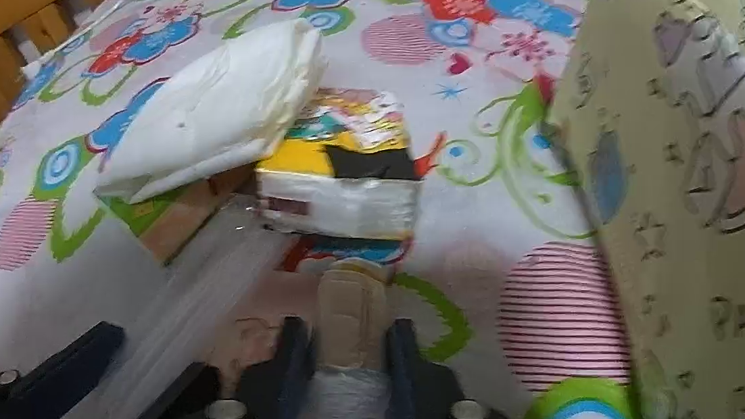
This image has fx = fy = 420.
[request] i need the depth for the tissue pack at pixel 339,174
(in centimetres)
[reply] It's 12.0 centimetres away.
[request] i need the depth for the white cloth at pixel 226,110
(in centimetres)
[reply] It's 12.9 centimetres away.
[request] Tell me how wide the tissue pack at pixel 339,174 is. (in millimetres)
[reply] I'd put it at 47 millimetres.
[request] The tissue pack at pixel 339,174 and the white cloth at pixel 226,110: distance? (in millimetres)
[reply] Roughly 44 millimetres.
